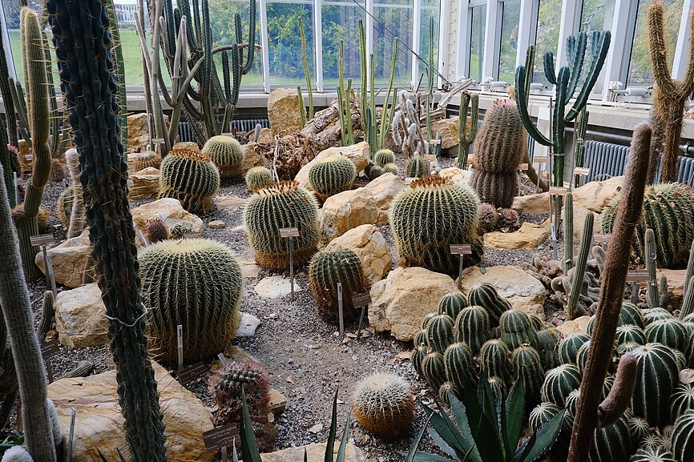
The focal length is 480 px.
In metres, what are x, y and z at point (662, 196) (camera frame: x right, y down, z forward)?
(2.45, -0.27, 3.60)

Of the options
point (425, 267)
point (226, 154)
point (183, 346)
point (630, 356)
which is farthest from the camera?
point (226, 154)

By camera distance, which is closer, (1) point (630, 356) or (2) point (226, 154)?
(1) point (630, 356)

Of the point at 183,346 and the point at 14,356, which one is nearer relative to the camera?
the point at 14,356

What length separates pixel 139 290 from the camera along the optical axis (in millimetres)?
1408

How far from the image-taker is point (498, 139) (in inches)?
195

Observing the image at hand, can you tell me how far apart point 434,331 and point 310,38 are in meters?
11.4

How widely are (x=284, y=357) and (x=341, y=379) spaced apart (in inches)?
16.5

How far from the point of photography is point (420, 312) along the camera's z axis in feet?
10.0

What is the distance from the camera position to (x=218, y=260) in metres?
2.85

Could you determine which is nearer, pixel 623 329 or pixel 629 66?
pixel 623 329

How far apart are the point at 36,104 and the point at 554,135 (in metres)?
3.94

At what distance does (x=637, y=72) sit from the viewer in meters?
8.19

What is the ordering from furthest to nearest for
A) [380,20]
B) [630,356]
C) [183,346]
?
[380,20] → [183,346] → [630,356]

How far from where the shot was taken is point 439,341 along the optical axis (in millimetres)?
2485

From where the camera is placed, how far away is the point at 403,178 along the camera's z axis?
630 cm

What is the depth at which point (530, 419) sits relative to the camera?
1.94 metres

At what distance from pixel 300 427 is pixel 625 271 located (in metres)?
1.90

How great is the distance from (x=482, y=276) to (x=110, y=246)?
2679 millimetres

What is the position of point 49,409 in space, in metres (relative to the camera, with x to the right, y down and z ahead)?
(-1.07, 0.64, 1.78)

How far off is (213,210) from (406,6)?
9733mm

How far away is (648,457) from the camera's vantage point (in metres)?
1.59

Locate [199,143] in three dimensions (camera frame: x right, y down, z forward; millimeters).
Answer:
(-2690, -1603, 8930)
